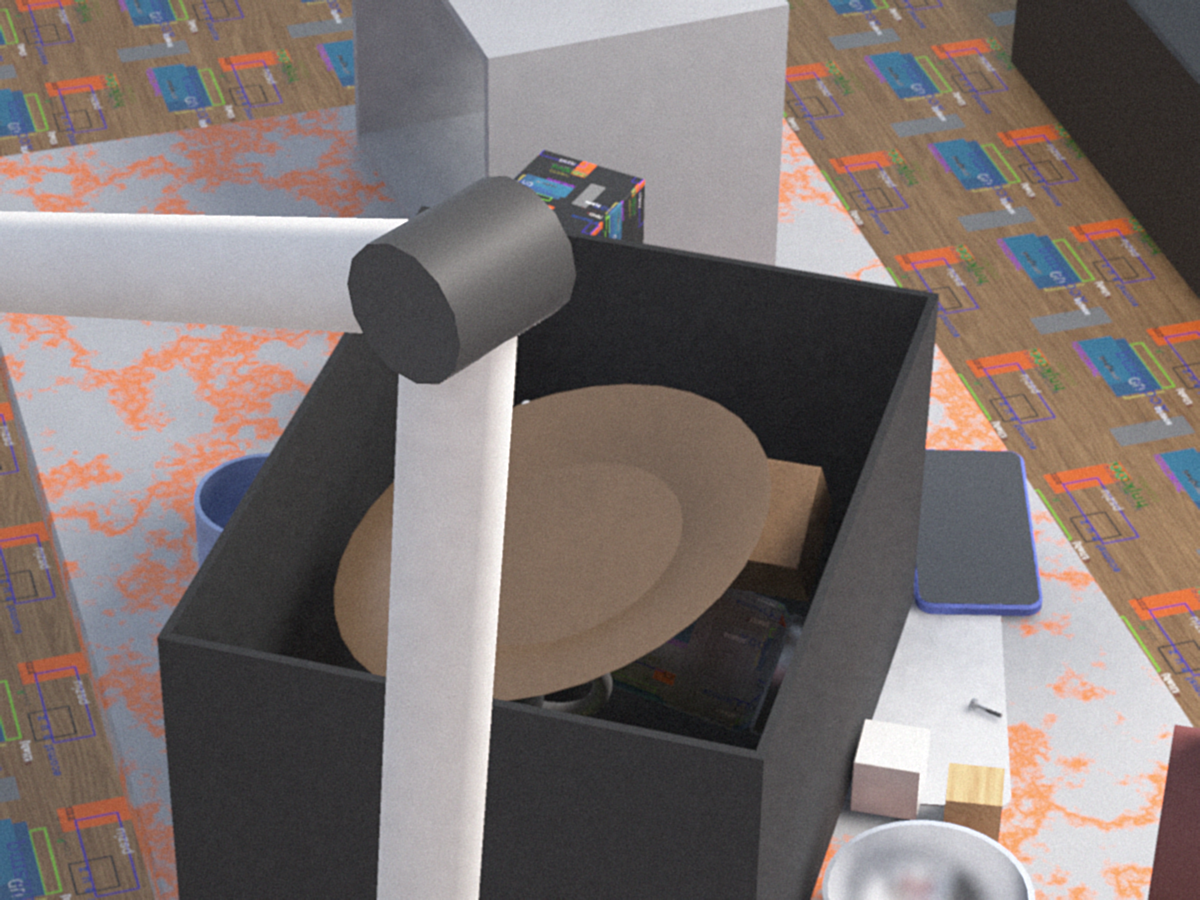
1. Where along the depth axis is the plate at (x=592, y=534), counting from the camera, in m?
1.79 m
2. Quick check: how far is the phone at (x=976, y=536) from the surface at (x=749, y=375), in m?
0.20 m
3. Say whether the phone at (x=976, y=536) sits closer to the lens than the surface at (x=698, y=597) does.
no
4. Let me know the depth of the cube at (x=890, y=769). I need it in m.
1.86 m
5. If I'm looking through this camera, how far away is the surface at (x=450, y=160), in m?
2.40 m
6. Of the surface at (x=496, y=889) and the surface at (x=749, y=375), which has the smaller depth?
the surface at (x=496, y=889)
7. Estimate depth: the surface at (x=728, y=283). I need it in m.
1.93 m
